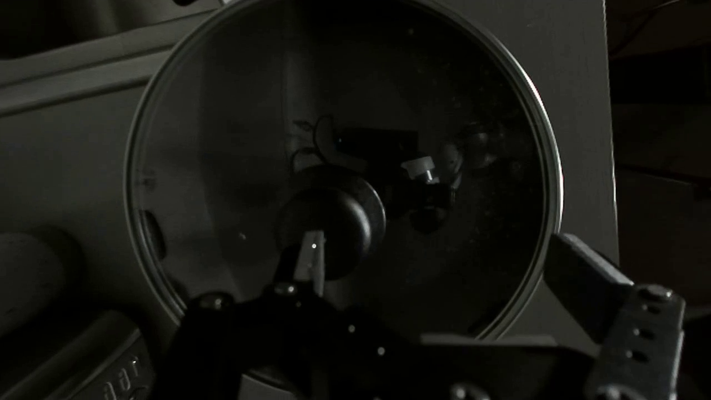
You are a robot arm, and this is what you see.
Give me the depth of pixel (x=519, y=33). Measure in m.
0.312 m
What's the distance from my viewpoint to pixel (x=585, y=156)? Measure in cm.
32.4 cm
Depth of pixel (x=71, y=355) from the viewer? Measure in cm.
30.6 cm
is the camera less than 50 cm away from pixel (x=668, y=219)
no
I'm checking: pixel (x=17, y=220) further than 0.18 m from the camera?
yes
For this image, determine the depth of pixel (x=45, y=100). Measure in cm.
35.8 cm
